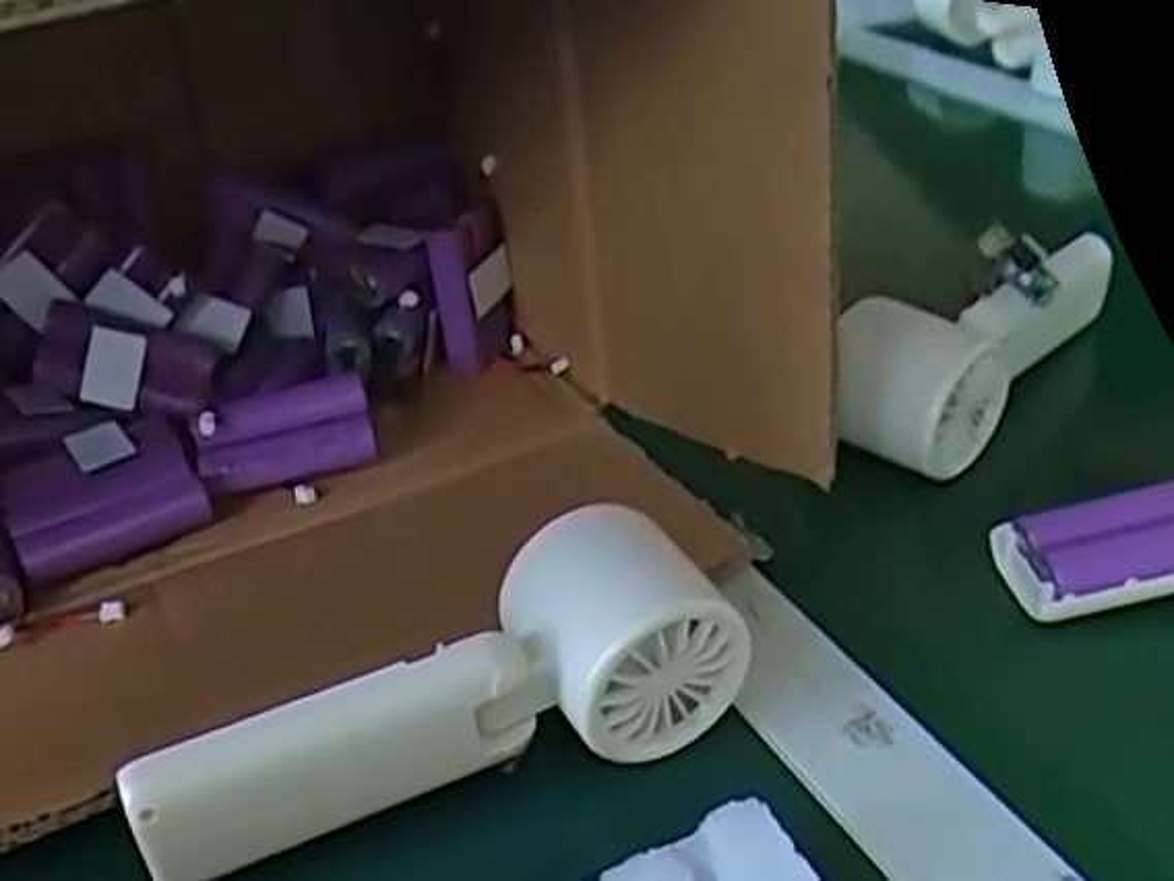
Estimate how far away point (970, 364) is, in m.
0.476
